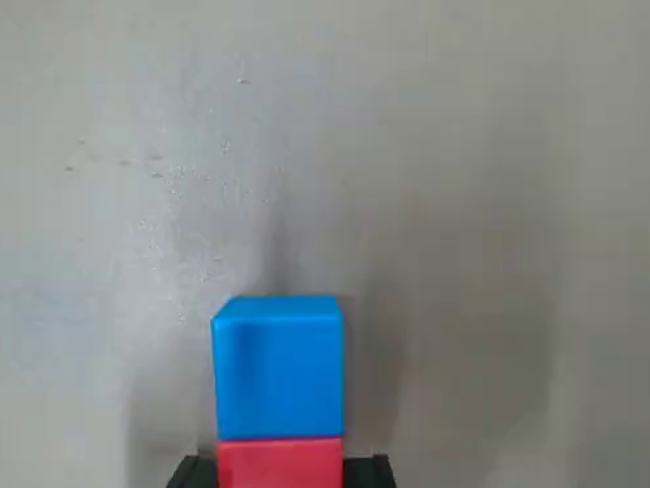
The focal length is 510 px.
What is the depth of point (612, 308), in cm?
17.5
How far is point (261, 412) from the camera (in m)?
0.132
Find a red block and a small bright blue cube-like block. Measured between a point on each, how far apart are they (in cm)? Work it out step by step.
Red block: at (278, 483), depth: about 13.2 cm
Small bright blue cube-like block: at (278, 345), depth: about 13.0 cm
Offset in the image plane: about 3.6 cm
Depth offset = 13.2 - 13.0 = 0.2 cm
Distance = sqrt(offset in the image plane^2 + depth offset^2) = sqrt(3.6^2 + 0.2^2) = 3.6 cm
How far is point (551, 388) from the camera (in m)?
0.178
